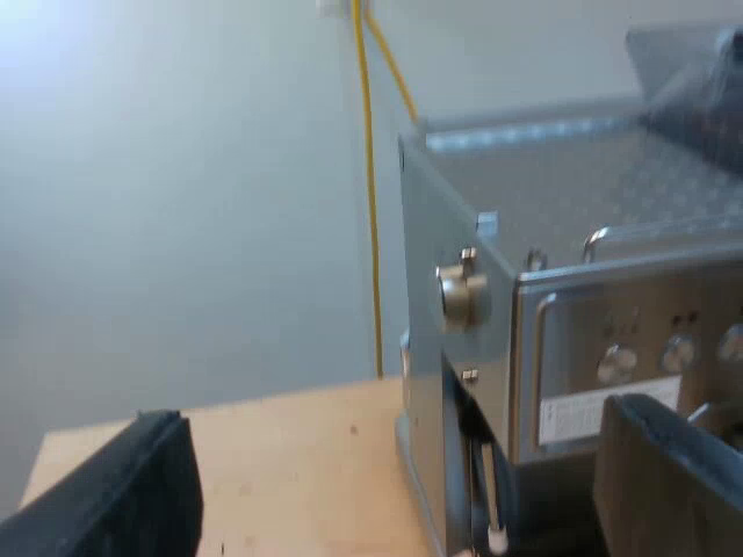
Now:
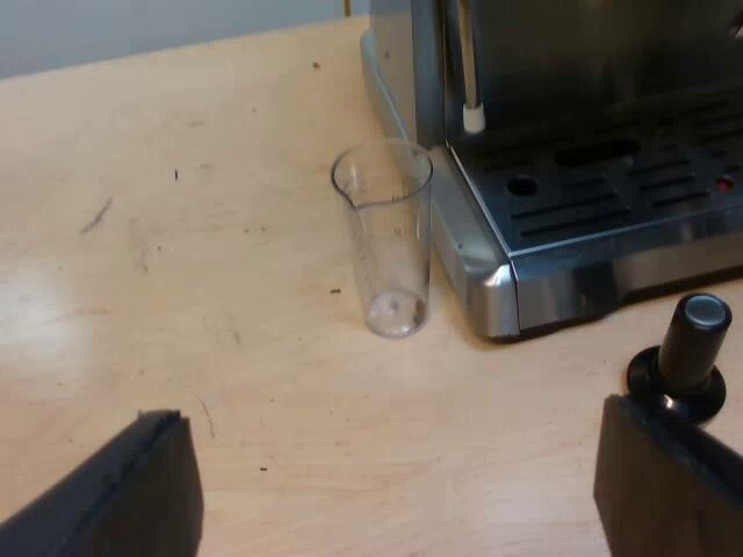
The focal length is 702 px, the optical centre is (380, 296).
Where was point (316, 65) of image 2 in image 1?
[354, 429]
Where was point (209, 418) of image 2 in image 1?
out of view
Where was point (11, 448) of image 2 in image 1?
out of view
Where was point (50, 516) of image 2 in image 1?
on the gripper
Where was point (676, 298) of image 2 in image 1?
out of view
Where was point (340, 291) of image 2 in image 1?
out of view
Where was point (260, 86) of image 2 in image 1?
[303, 448]
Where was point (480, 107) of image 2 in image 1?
[502, 530]
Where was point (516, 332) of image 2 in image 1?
out of view
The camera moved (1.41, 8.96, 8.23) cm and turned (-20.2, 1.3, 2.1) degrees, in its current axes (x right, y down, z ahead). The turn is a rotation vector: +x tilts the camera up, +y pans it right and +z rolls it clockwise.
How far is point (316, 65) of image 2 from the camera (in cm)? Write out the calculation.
In image 1: (354, 429)
Lens distortion: small
Corrected for the turn = (354, 429) rotated by (20.2, -1.3, -2.1) degrees = (338, 180)
Shift in y = 180 − 65 = 115 px
Pixels from centre = 180 − 296 = -116 px
Depth = (focal length × move down − pixels from centre × move ahead) / shift = (702 × 8.96 − (-116) × 8.23) / 115 = (6289.92 − (-954.68)) / 115 = 7244.6 / 115 = 63.0 cm
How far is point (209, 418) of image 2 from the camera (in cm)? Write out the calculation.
In image 1: out of view, so can't triangulate
Depth by eye ≈ 39.5 cm
